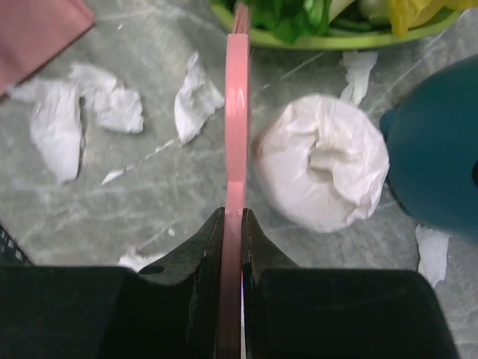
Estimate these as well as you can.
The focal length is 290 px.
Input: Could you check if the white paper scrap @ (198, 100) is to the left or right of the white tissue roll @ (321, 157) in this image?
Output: Left.
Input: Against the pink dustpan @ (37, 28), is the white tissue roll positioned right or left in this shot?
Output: Right.
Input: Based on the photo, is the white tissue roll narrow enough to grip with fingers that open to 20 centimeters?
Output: Yes.
